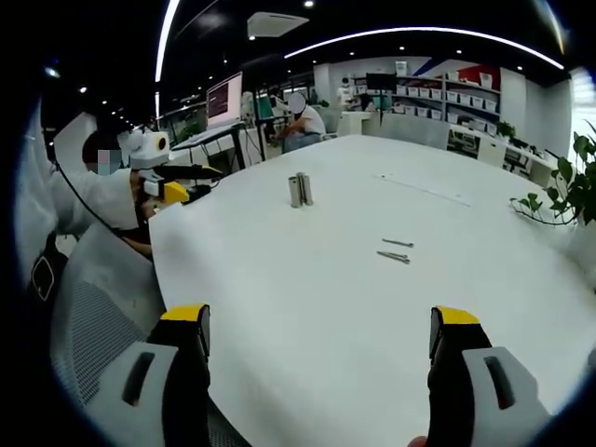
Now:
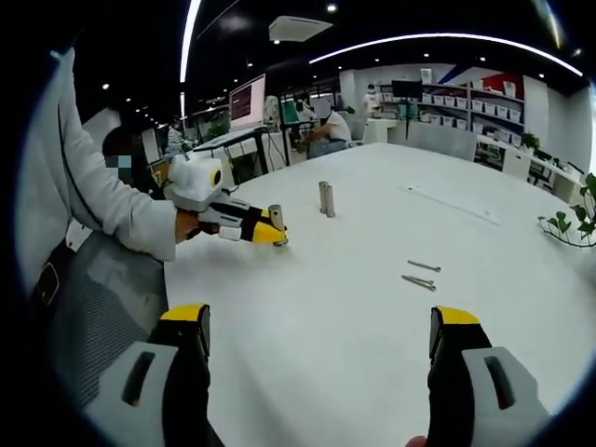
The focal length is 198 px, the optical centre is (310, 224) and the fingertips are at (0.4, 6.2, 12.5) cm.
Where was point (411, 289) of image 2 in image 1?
[387, 264]
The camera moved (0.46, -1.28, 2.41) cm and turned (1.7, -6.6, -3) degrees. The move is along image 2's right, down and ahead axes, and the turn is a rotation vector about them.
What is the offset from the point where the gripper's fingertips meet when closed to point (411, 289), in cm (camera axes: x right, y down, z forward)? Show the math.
Same point in image 1: (387, 264)
Lens distortion: too large to triangulate
Estimated depth ≈ 21.8 cm
Right of the camera ≈ 13.0 cm
Down from the camera ≈ 8.3 cm
From the fingertips = (right, down, depth) - fingertips = (13.0, 8.3, 21.8) - (0.4, 6.2, 12.5) = (12.6, 2.1, 9.3) cm
Between the fingers? no
